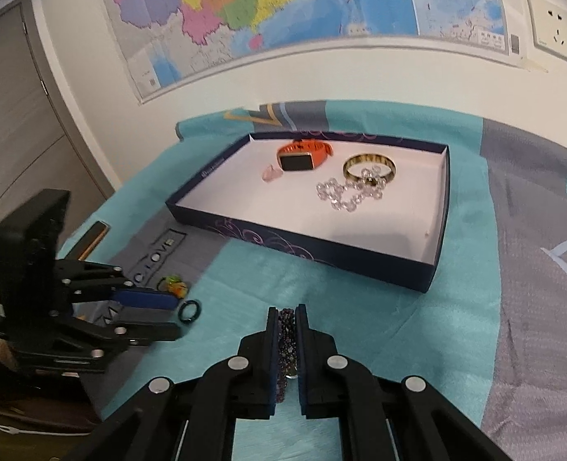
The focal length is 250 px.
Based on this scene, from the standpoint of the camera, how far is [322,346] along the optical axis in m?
0.09

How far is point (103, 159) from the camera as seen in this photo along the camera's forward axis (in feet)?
3.77

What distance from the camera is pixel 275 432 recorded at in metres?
0.12

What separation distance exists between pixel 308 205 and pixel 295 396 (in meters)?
0.18

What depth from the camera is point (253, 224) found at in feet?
0.70

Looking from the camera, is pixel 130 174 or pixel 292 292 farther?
pixel 130 174

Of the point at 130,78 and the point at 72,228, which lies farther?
the point at 72,228

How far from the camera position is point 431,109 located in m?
0.30

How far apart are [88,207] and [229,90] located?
1209mm

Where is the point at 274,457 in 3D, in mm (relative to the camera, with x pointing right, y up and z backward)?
(-6, -133, -104)

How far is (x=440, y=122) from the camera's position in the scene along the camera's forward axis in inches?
11.54

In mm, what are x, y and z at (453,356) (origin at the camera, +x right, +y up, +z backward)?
(109, -77, -119)

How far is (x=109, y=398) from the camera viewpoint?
0.486 feet

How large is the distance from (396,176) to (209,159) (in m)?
0.32

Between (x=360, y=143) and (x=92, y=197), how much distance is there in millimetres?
1469

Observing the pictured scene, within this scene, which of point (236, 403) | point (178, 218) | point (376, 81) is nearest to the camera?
point (236, 403)

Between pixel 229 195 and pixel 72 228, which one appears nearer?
pixel 229 195

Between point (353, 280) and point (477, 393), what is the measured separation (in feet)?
0.41

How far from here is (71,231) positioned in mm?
1056

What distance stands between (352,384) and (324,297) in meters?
0.12

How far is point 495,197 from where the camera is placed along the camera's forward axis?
7.81 inches

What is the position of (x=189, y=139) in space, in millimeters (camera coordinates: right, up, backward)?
(-240, 236, -588)

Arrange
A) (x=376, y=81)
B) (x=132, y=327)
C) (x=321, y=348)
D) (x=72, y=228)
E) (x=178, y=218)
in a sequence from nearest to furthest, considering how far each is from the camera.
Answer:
(x=321, y=348) → (x=132, y=327) → (x=178, y=218) → (x=376, y=81) → (x=72, y=228)
